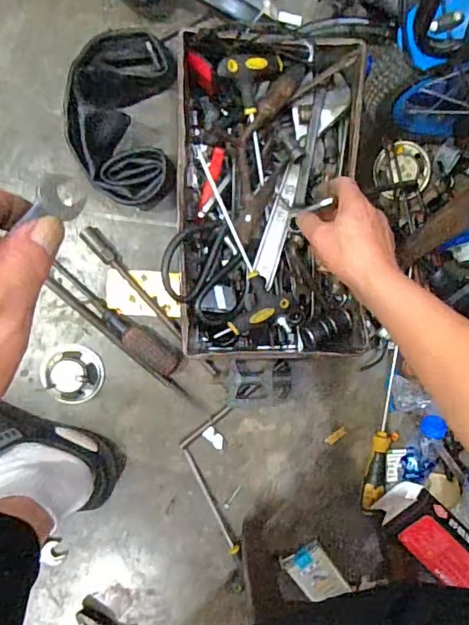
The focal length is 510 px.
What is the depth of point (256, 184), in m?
0.56
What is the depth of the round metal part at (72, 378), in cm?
64.3
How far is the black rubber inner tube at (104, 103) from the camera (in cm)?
61.1
